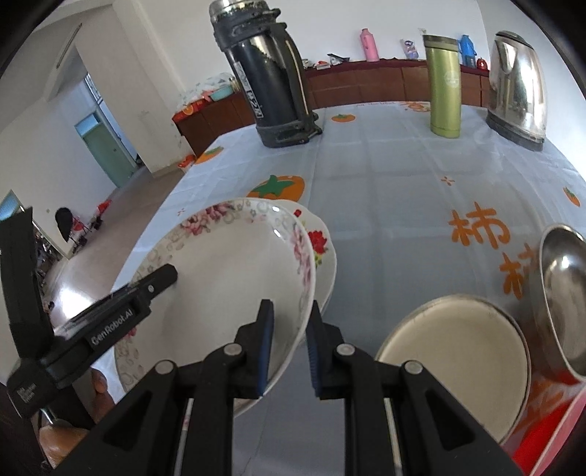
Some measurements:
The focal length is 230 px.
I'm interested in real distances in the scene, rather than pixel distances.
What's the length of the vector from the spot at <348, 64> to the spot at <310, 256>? It's about 2.16 m.
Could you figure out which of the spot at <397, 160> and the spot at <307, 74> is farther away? The spot at <307, 74> is the more distant one.
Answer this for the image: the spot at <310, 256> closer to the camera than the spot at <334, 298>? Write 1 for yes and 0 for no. 1
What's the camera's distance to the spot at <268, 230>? The camera is 0.17 m from the spot at <268, 230>.
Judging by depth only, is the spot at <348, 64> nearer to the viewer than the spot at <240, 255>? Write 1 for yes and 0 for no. 0
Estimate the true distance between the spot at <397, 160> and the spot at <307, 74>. 1.88 m
